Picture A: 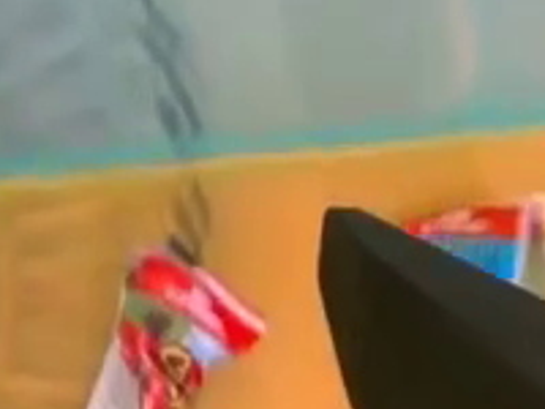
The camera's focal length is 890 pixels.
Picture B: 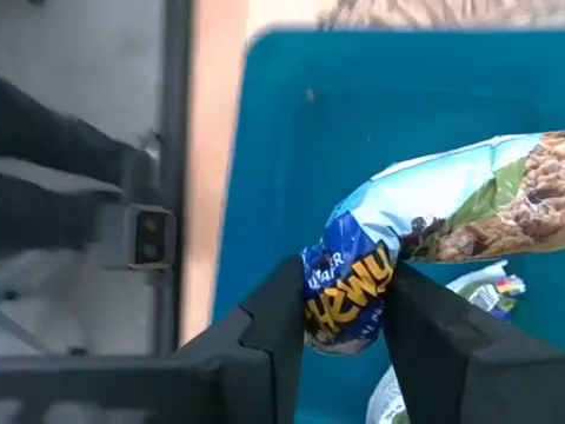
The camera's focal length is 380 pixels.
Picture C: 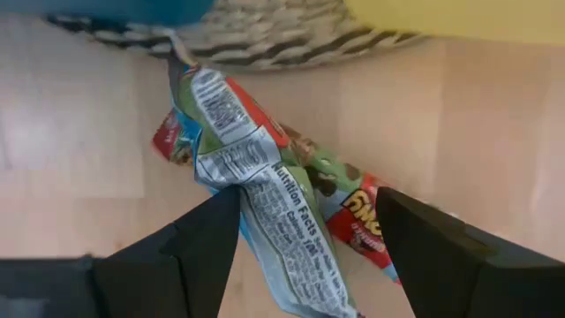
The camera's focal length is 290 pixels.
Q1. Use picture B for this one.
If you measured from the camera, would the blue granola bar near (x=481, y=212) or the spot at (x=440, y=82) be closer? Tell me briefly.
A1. That would be the blue granola bar near (x=481, y=212).

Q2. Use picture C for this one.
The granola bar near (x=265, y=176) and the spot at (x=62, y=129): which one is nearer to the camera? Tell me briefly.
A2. The granola bar near (x=265, y=176) is closer.

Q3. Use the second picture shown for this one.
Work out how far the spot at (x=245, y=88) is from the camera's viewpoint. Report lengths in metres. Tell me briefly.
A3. Maybe 0.205 metres.

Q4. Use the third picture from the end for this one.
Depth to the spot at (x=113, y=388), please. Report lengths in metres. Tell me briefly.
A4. I'd estimate 0.251 metres.

